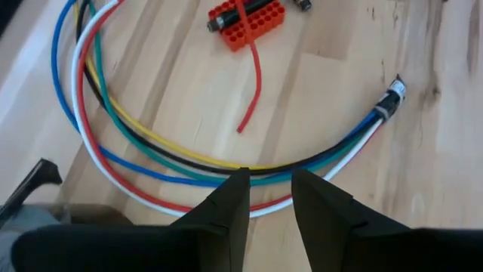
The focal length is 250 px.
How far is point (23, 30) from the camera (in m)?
0.261
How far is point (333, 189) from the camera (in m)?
0.078
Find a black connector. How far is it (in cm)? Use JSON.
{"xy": [393, 98], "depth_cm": 20.1}
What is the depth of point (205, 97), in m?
0.231
